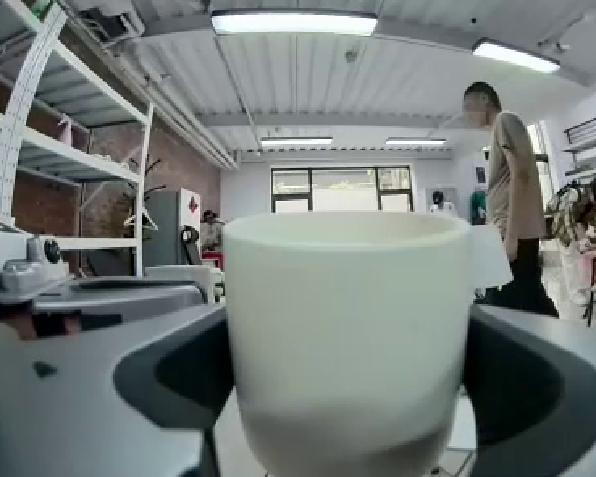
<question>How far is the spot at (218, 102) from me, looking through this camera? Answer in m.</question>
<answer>3.19</answer>
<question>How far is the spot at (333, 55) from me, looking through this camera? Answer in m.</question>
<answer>2.15</answer>
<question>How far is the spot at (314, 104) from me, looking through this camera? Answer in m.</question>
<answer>3.23</answer>
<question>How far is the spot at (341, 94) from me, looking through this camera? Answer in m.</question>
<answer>2.94</answer>
